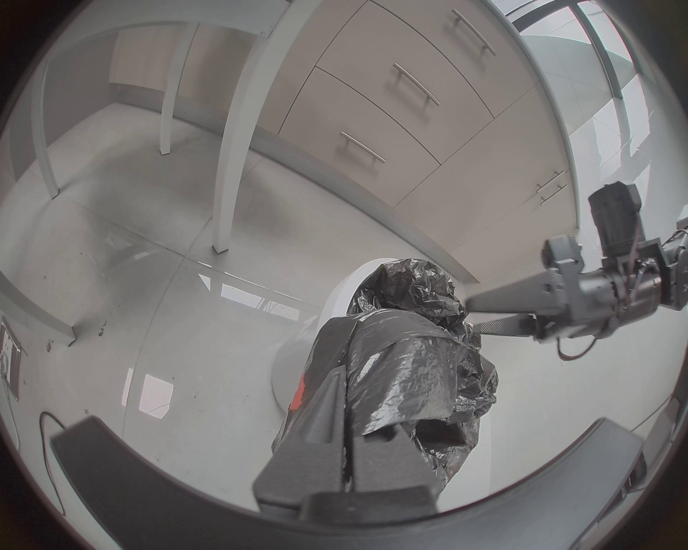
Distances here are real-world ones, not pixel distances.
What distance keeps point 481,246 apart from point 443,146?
0.520 meters

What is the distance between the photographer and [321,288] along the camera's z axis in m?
0.443

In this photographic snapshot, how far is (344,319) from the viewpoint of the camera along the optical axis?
0.116 meters

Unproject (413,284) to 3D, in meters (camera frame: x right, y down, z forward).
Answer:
(0.070, 0.009, 0.177)

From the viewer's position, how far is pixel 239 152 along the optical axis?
0.184 metres

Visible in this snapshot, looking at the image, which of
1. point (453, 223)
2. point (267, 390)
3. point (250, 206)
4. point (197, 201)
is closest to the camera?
point (267, 390)

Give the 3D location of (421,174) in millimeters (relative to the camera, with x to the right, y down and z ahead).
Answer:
(253, -325, 521)

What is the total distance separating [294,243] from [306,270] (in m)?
0.080

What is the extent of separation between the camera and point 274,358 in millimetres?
308

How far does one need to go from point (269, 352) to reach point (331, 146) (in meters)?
0.556

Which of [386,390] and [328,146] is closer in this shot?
[386,390]

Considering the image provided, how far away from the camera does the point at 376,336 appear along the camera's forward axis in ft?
0.289

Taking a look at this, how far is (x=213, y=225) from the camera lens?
0.283 meters

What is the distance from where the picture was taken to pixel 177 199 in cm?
31.8

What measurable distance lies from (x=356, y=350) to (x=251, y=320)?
0.963 ft

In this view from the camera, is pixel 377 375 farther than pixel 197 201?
No

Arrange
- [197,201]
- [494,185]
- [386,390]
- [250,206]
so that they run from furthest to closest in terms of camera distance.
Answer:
[494,185]
[250,206]
[197,201]
[386,390]

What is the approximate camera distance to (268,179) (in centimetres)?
51.2

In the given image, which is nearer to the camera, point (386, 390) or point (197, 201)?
point (386, 390)

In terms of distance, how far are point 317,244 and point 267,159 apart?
0.376 m

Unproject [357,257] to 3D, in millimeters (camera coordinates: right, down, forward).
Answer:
(47, -58, 576)

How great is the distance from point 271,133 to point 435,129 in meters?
0.473

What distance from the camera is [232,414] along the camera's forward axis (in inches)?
8.74
